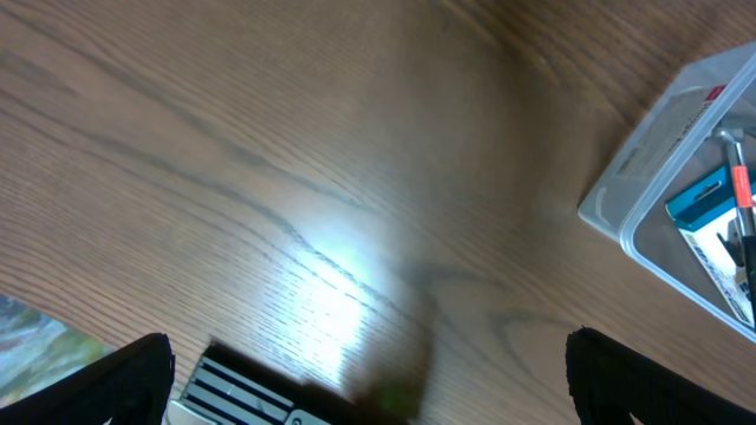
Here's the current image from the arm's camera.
(1) lateral offset of the container near column 667, row 155 from the gripper fingers, in centimetres?
Solution: 19.9 centimetres to the right
(2) Along the line the hand is pointing, how far ahead of the fingertips does the container near column 667, row 155 lie, in centimetres?
Solution: 18.4 centimetres
